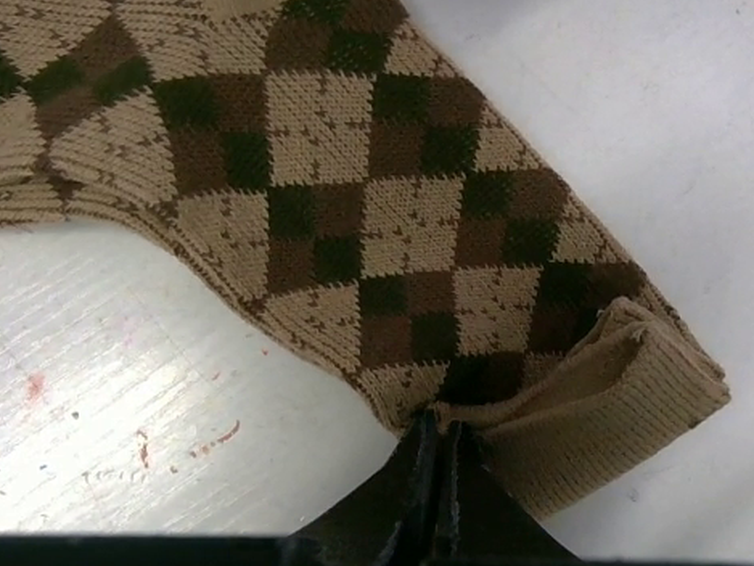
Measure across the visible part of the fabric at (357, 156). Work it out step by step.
True size ≈ 8.2 cm
Edges: (268, 332), (420, 34)
Size in pixels = √((420 - 268)² + (332 - 34)²) = 335 px
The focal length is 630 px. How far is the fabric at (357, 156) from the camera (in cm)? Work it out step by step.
Depth = focal length × true size / size in pixels = 630 × 8.2 / 335 = 15.4 cm
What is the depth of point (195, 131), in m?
0.142
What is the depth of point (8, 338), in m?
0.141
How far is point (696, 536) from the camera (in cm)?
17.8
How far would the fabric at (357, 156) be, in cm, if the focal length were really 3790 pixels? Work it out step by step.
Depth = focal length × true size / size in pixels = 3790 × 8.2 / 335 = 92.8 cm
